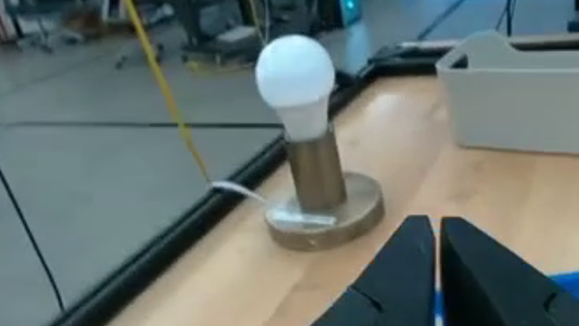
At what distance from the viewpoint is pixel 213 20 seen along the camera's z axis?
5.113m

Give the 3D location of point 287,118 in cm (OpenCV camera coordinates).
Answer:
(0.0, -3.3, 43.0)

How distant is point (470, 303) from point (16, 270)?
2.486m

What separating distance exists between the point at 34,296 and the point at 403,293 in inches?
88.71

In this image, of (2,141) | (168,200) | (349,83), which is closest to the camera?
(349,83)

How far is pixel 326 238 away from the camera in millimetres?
435

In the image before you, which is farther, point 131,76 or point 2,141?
point 131,76

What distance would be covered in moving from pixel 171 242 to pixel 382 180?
18.8 cm

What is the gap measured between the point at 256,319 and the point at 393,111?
354mm

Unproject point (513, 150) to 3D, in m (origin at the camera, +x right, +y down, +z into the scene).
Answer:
(0.209, -0.011, 0.508)

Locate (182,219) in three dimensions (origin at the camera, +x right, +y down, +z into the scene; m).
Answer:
(-0.087, 0.046, 0.500)

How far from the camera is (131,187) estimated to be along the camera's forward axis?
2751mm

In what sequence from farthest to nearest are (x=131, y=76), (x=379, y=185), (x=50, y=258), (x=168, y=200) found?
(x=131, y=76)
(x=168, y=200)
(x=50, y=258)
(x=379, y=185)

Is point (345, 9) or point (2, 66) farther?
point (2, 66)

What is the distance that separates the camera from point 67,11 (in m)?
6.075

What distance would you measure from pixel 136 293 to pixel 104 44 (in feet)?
19.172

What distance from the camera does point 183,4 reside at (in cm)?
444.0

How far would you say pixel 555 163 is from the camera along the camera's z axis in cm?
47.1

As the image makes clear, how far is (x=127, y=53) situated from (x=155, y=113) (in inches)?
76.54

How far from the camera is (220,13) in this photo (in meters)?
5.093

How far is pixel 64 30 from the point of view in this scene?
6.240 meters

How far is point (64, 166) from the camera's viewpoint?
10.604ft

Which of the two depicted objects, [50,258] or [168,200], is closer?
[50,258]
